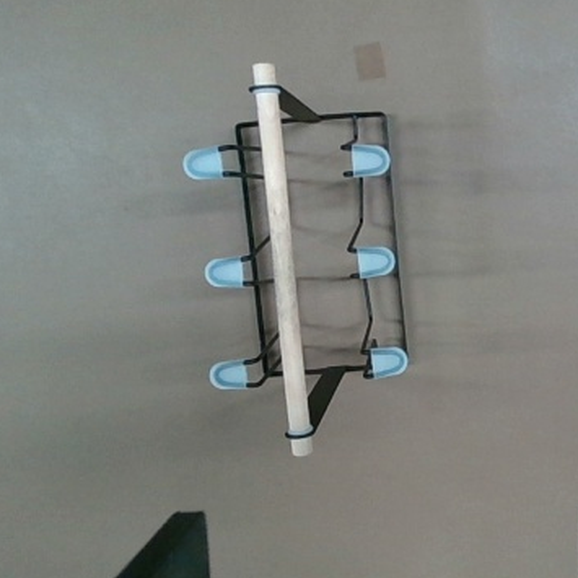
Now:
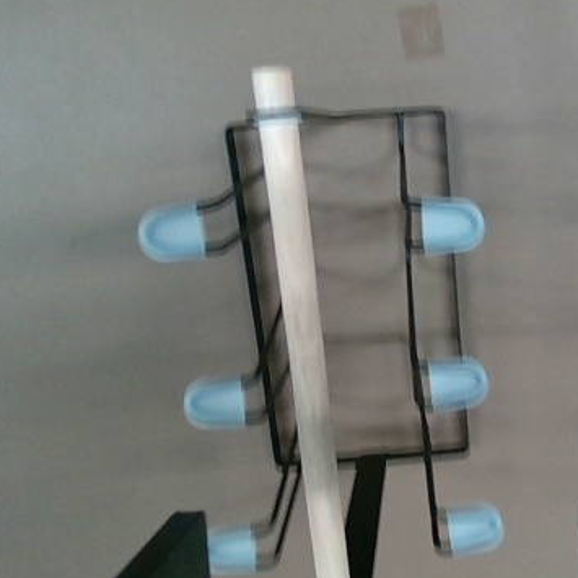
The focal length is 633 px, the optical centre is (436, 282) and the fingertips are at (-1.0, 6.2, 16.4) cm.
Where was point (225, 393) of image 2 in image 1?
[230, 266]
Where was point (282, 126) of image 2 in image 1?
[268, 93]
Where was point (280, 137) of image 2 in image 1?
[267, 100]
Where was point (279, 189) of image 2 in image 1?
[266, 129]
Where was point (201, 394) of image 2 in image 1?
[215, 266]
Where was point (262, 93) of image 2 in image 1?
[256, 77]
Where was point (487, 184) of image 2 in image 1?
[417, 165]
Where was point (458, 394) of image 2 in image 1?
[375, 269]
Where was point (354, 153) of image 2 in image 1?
[323, 145]
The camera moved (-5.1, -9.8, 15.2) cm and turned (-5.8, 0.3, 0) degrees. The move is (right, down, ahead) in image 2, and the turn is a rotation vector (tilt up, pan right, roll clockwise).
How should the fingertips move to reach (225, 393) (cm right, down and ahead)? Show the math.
Match in image 1: (230, 266)
Lens distortion: small
With the camera's turn undone = (230, 266) rotated by (5.8, -0.3, 0) degrees = (225, 201)
Parallax in y = 201 - 393 = -192 px
Pixels from centre = 201 - 282 = -81 px
Depth = (focal length * move down - pixels from centre * move ahead) / parallax = (633 * (-9.8) - (-81) * 15.2) / (-192) = (-6203.4 - (-1231.2)) / (-192) = -4972.2 / (-192) = 25.9 cm
Right of the camera = (x - centre x) * depth / focal length = (225 - 436) * 25.9 / 633 = -8.6 cm
Down from the camera = (y - centre y) * depth / focal length = (393 - 282) * 25.9 / 633 = 4.5 cm
From the fingertips = (right, down, depth) - fingertips = (-8.6, 4.5, 25.9) - (-1.0, 6.2, 16.4) = (-7.6, -1.7, 9.5) cm
Between the fingers? no
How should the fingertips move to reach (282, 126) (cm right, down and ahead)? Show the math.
Match in image 1: (268, 93)
Lens distortion: small
With the camera's turn undone = (268, 93) rotated by (5.8, -0.3, 0) degrees = (258, 20)
Parallax in y = 20 - 126 = -106 px
Pixels from centre = 20 - 282 = -262 px
Depth = (focal length * move down - pixels from centre * move ahead) / parallax = (633 * (-9.8) - (-262) * 15.2) / (-106) = (-6203.4 - (-3982.4)) / (-106) = -2221 / (-106) = 21.0 cm
Right of the camera = (x - centre x) * depth / focal length = (282 - 436) * 21.0 / 633 = -5.1 cm
Down from the camera = (y - centre y) * depth / focal length = (126 - 282) * 21.0 / 633 = -5.2 cm
From the fingertips = (right, down, depth) - fingertips = (-5.1, -5.2, 21.0) - (-1.0, 6.2, 16.4) = (-4.1, -11.4, 4.6) cm
Between the fingers? no
